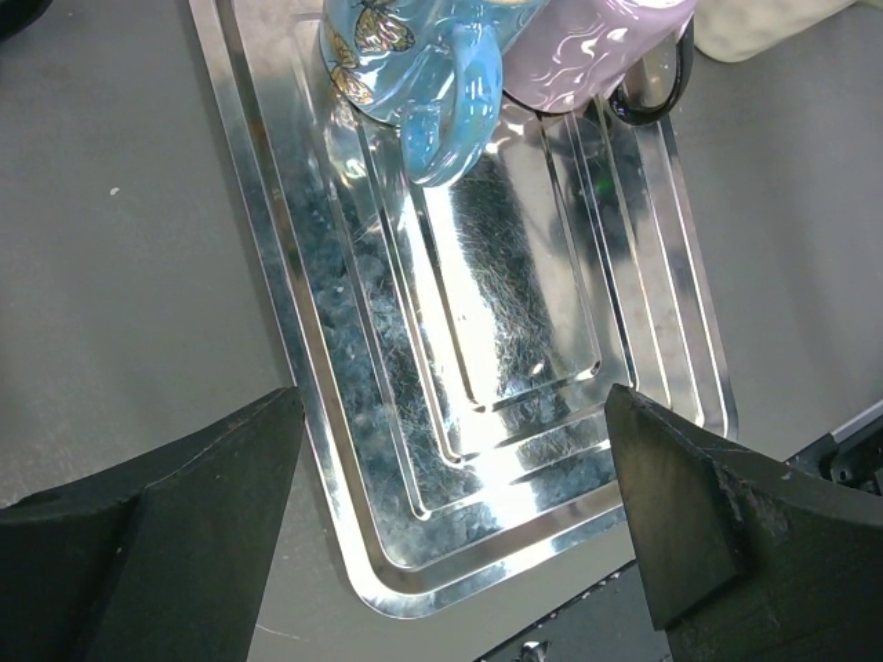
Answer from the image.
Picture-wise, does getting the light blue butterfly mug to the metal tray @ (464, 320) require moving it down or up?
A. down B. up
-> A
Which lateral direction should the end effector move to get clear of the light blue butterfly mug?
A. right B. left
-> A
